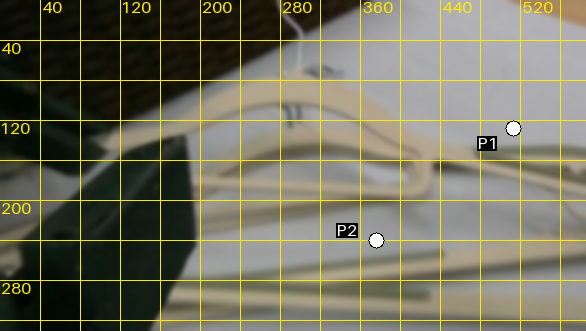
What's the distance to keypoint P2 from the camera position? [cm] The depth is 27.3 cm.
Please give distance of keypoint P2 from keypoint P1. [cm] Roughly 12.9 cm in a straight line.
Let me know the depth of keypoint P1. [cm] Depth: 31.5 cm.
